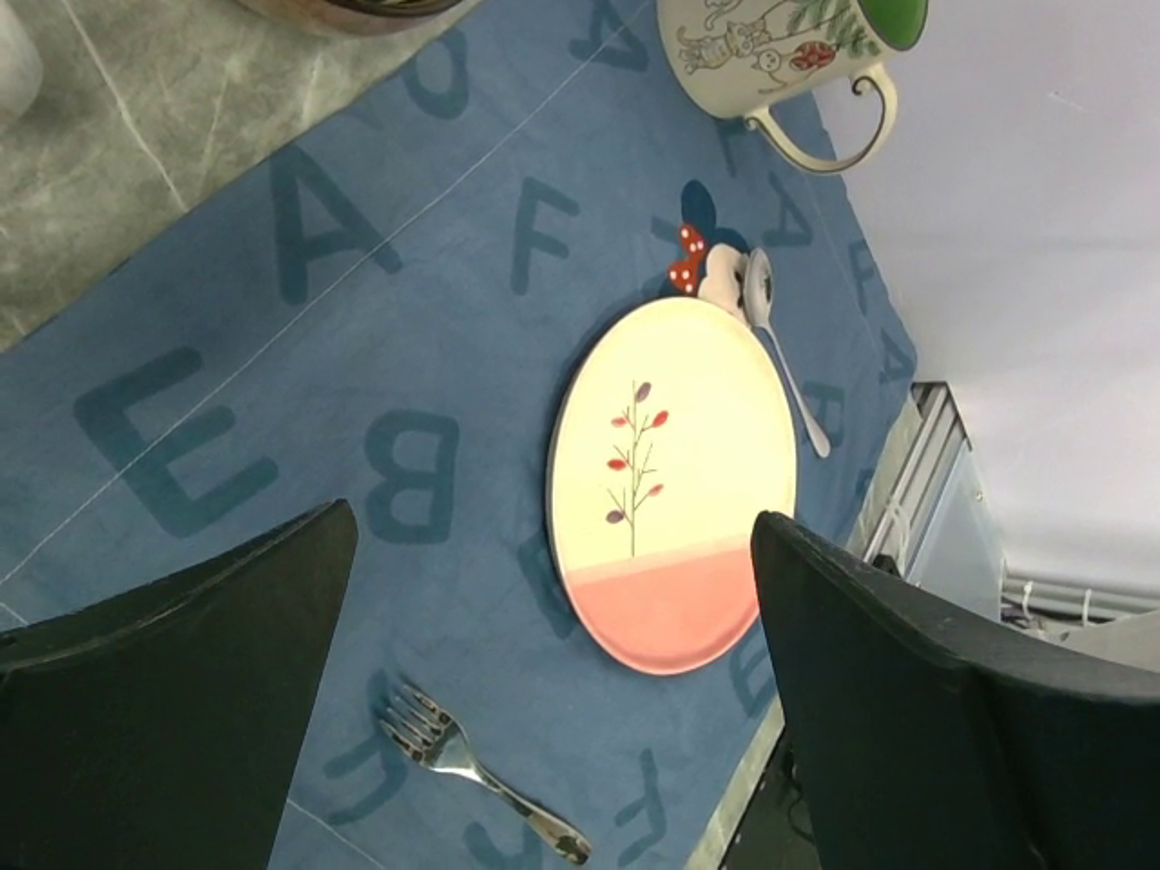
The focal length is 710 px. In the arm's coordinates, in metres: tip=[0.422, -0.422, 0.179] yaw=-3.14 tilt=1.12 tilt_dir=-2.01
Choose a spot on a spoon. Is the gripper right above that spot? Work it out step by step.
Spoon: pixel (758, 276)
Where the gripper would land: (288, 504)
Offset right in the image ≈ 0.277 m
Offset up in the image ≈ 0.142 m
Image right, in the arm's axes = (cos(yaw), sin(yaw)) = (cos(-3.14), sin(-3.14)) = (-1.000, -0.002)
Image up, in the arm's axes = (-sin(yaw), cos(yaw)) = (0.002, -1.000)
Move = offset right · image right + offset up · image up = 0.277 · (-1.000, -0.002) + 0.142 · (0.002, -1.000) = (-0.277, -0.143) m
New position = tip + move = (0.422, -0.422) + (-0.277, -0.143) = (0.145, -0.565) m
Distance to move = √((-0.277)² + (-0.143)²) = 0.312 m
Lined up (within 0.02 m)? 0.312 ≥ 0.02, so no
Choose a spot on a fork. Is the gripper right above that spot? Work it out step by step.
Fork: pixel (417, 724)
Where the gripper would land: (288, 504)
Offset right in the image ≈ 0.058 m
Offset up in the image ≈ -0.093 m
Image right, in the arm's axes = (cos(yaw), sin(yaw)) = (cos(-3.14), sin(-3.14)) = (-1.000, -0.002)
Image up, in the arm's axes = (-sin(yaw), cos(yaw)) = (0.002, -1.000)
Move = offset right · image right + offset up · image up = 0.058 · (-1.000, -0.002) + (-0.093) · (0.002, -1.000) = (-0.058, 0.093) m
New position = tip + move = (0.422, -0.422) + (-0.058, 0.093) = (0.364, -0.329) m
Distance to move = √((-0.058)² + 0.093²) = 0.110 m
Lined up (within 0.02 m)? 0.110 ≥ 0.02, so no
